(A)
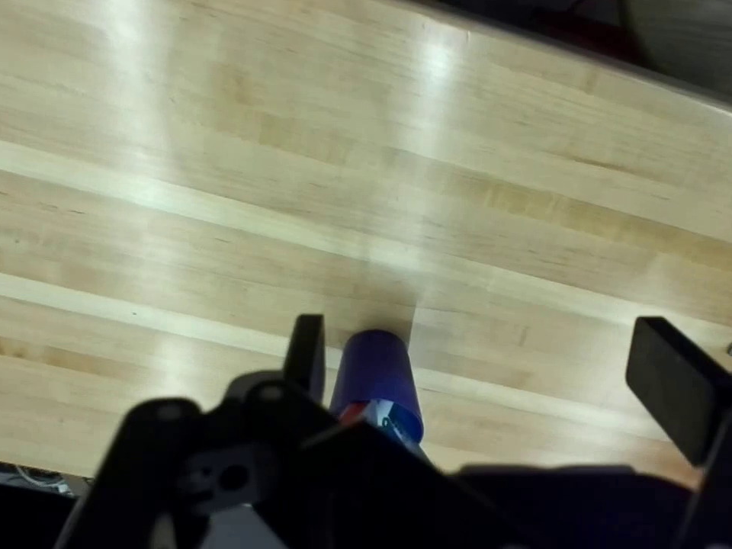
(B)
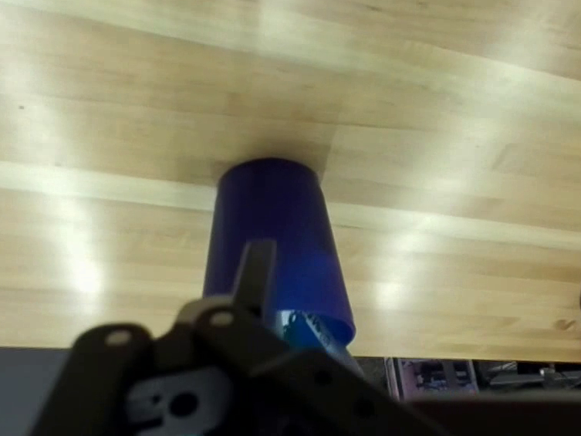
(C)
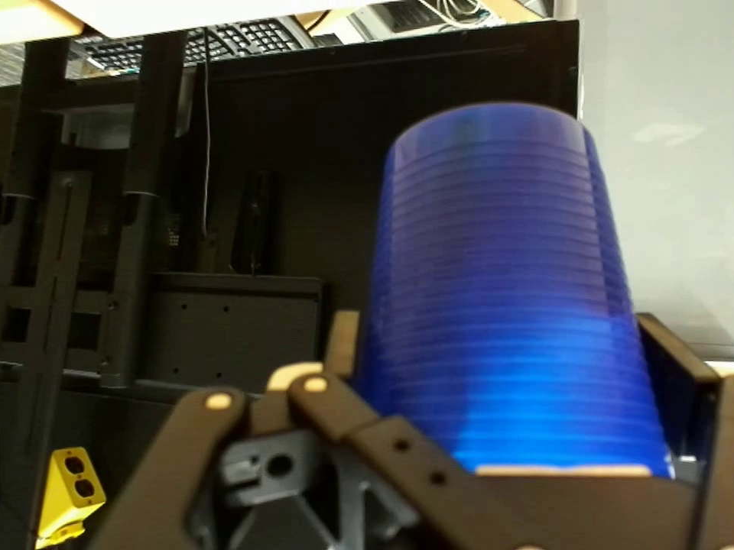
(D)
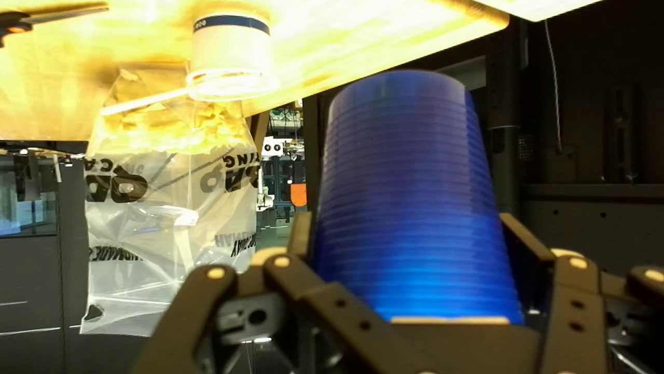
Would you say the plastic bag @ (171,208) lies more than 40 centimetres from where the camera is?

yes

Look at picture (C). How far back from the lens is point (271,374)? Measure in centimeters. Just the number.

74.7

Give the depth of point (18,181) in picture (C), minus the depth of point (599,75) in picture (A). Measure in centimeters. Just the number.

56.2

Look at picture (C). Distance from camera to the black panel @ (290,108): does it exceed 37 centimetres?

yes

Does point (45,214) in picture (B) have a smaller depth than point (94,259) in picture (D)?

yes

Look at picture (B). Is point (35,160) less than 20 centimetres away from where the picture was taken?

no

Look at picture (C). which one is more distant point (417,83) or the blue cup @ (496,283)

point (417,83)

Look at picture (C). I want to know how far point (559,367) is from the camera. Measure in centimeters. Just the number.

11.8

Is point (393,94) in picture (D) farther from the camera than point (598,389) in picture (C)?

yes

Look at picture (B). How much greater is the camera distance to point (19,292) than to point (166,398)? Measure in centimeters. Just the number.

32.5

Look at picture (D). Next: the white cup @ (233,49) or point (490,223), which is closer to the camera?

point (490,223)

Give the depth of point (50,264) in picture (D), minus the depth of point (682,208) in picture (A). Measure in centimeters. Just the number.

503.4

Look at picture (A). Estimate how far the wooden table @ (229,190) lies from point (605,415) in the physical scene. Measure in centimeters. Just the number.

43.6

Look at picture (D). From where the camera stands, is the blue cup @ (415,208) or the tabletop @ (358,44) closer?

blue cup

